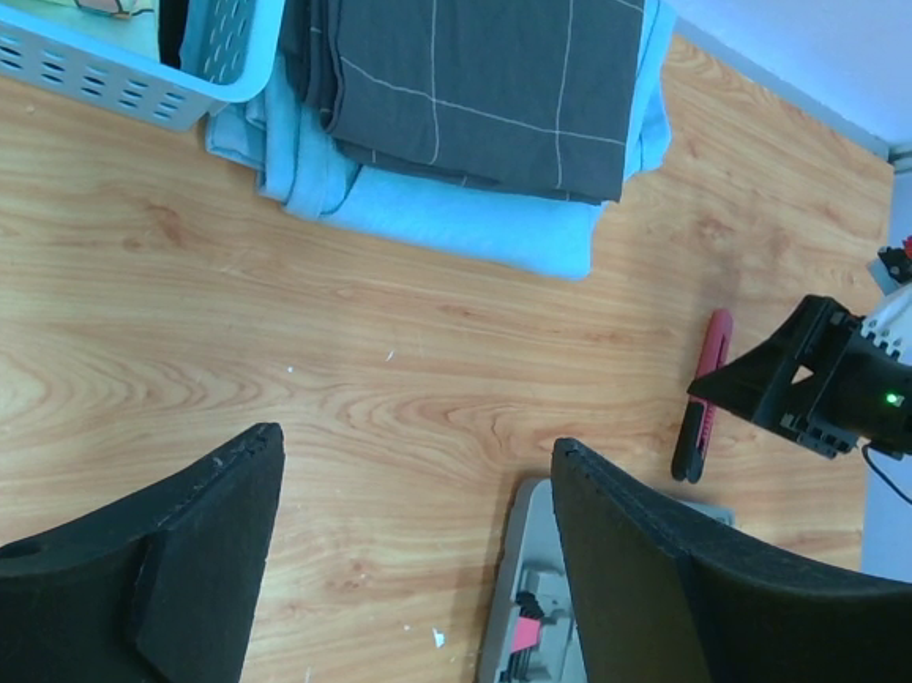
**Question:** To tow the light blue cloth at (x=272, y=134) further from the centre of the photo, which side of it should the rope be tied to, left or right?
**Answer:** left

**Question:** Suppose the image is mirrored across its horizontal midline. Is the light blue cloth at (x=272, y=134) then left or right of centre?
**Answer:** left

